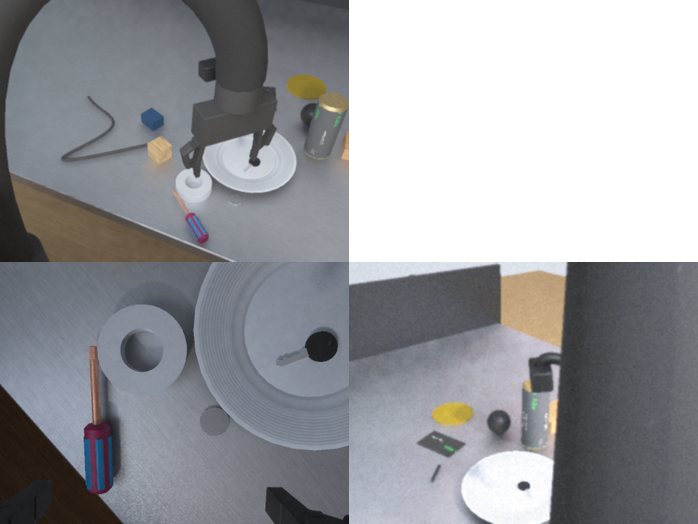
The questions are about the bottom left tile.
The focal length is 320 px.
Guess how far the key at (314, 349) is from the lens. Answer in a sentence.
From the lens, the key at (314, 349) is about 24.3 centimetres away.
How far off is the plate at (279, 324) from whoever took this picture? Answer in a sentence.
The estimated depth of the plate at (279, 324) from the camera is 24.5 centimetres.
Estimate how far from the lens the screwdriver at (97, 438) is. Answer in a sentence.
The range from the camera to the screwdriver at (97, 438) is 24.0 centimetres.
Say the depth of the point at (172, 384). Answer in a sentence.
In camera coordinates, the point at (172, 384) has a depth of 25.5 centimetres.
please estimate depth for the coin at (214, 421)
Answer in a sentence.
The coin at (214, 421) lies at roughly 25.5 centimetres from the camera.
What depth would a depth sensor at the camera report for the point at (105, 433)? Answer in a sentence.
Relative to the camera, the point at (105, 433) sits at a depth of 24.3 centimetres.
